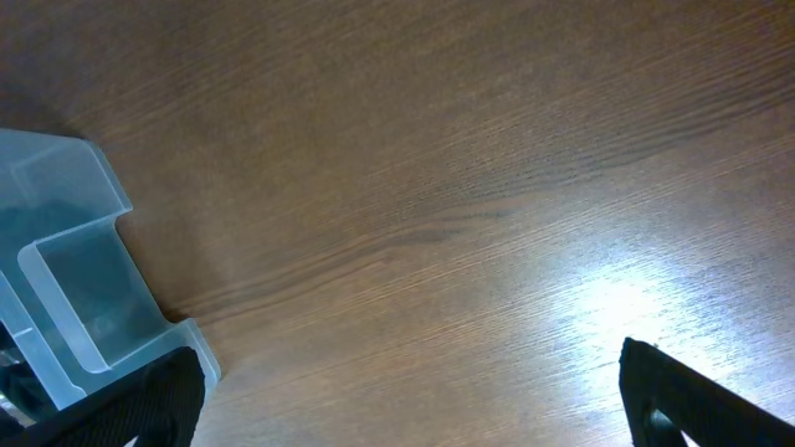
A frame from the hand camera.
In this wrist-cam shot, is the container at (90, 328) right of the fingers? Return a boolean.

False

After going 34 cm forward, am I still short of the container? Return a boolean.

False

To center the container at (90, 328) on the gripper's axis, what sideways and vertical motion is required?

Left by 20.0 cm / down by 10.1 cm

